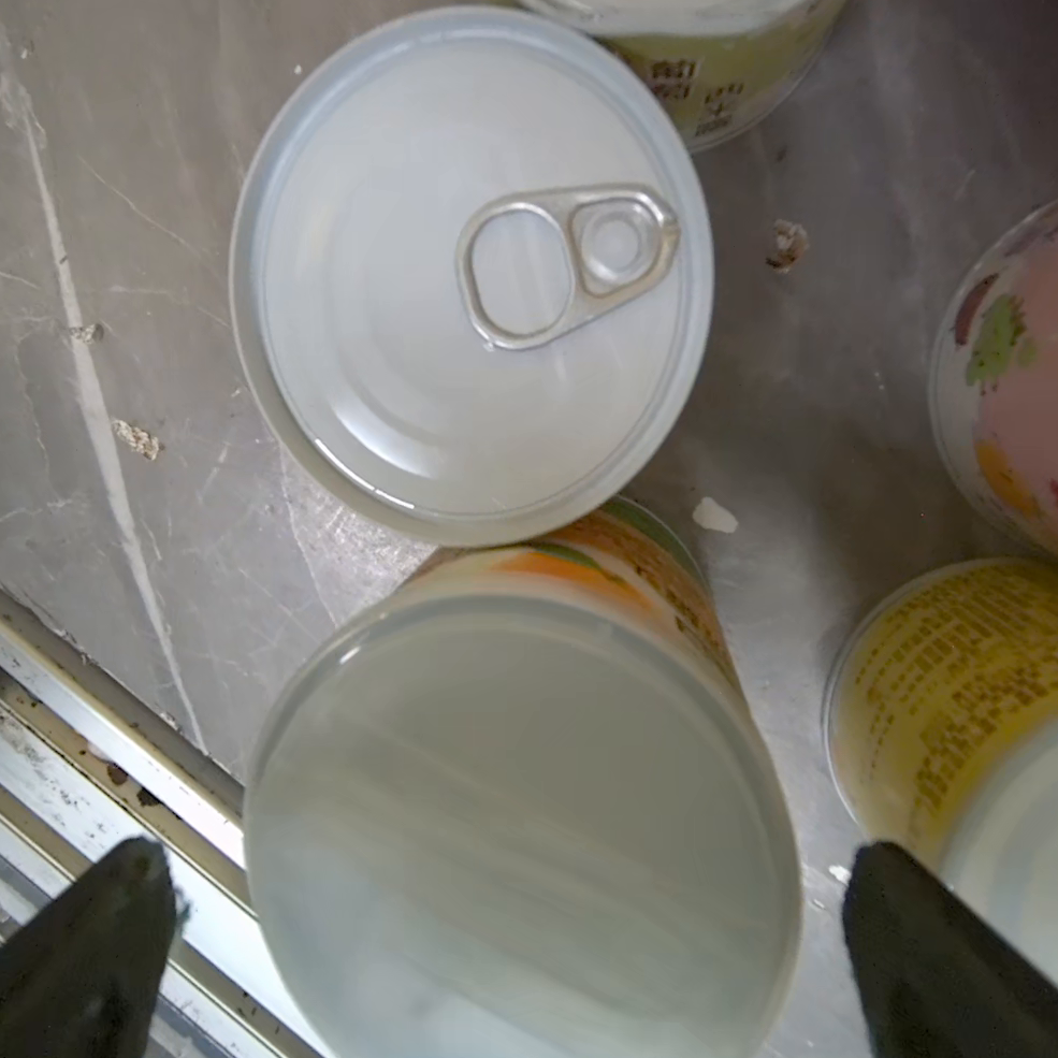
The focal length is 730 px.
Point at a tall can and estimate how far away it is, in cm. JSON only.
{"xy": [525, 872], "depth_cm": 9.4}
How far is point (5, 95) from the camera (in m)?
0.184
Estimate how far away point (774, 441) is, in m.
0.163
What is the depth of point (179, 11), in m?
0.174
